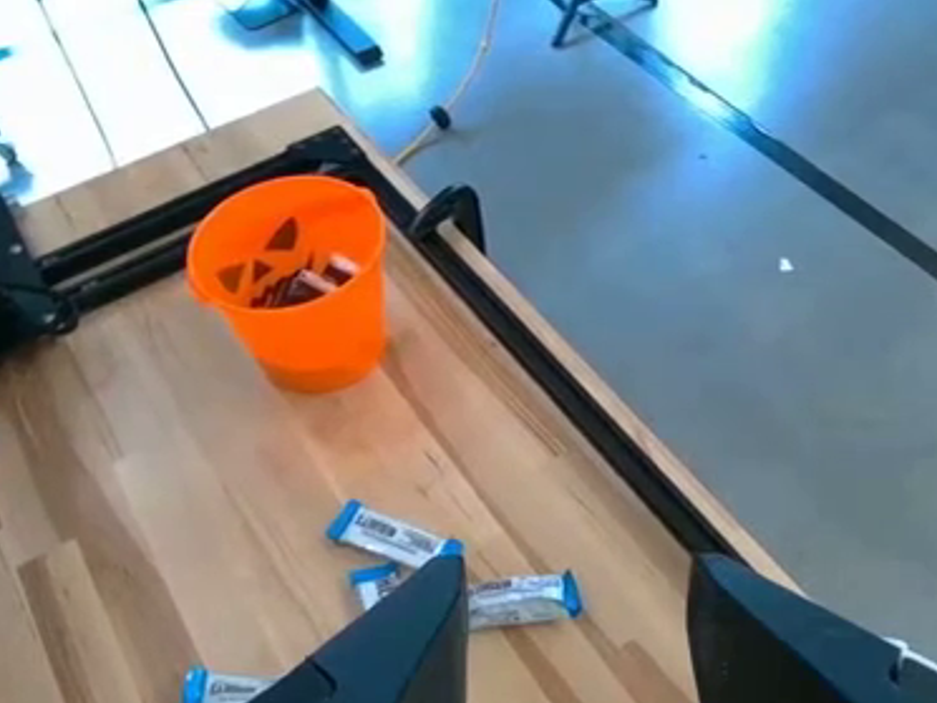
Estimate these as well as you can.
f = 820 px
[request] 8.4 cm of clearance, enough for the orange plastic cup? Return a boolean.
[reply] false
[request] Quick one: depth of the orange plastic cup? Roughly is fine.
[reply] 67 cm
